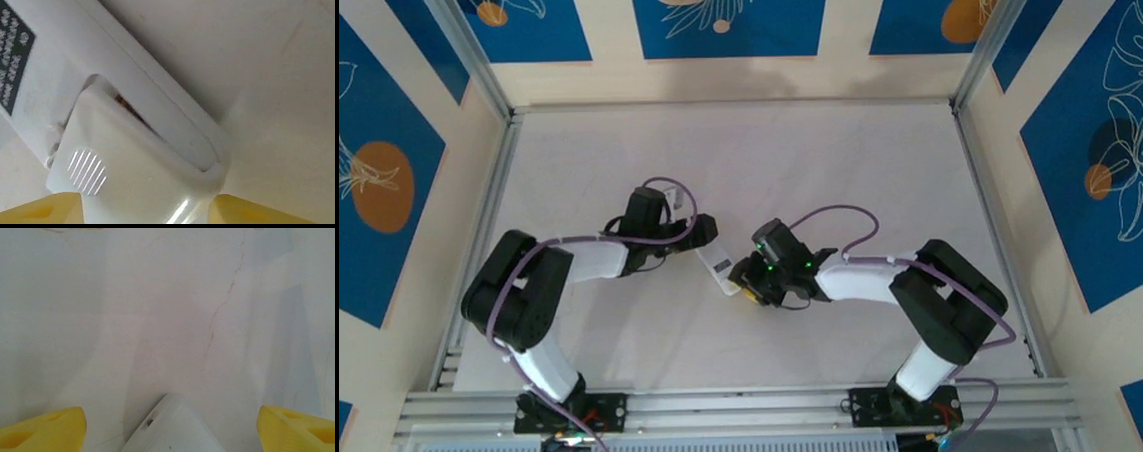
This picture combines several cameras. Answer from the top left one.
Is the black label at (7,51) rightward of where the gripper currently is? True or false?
false
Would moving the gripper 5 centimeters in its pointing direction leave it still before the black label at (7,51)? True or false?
false
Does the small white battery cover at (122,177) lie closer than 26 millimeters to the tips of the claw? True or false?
true
